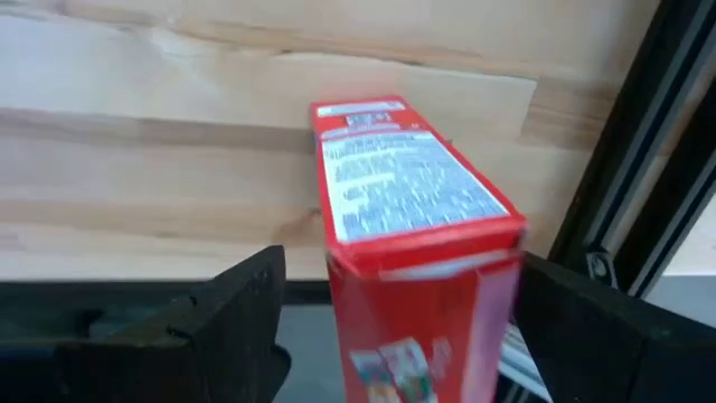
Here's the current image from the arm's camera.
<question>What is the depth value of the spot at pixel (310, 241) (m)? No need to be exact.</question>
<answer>It's 0.21 m away.</answer>
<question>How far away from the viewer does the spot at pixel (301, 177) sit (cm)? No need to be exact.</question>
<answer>Estimated at 19 cm.</answer>
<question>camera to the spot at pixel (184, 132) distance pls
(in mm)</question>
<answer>Approximately 169 mm.</answer>
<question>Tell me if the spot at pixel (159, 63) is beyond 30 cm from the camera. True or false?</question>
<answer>false</answer>
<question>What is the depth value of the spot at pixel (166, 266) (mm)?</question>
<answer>205 mm.</answer>
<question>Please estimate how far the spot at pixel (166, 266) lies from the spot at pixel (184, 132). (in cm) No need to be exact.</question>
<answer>My estimate is 8 cm.</answer>
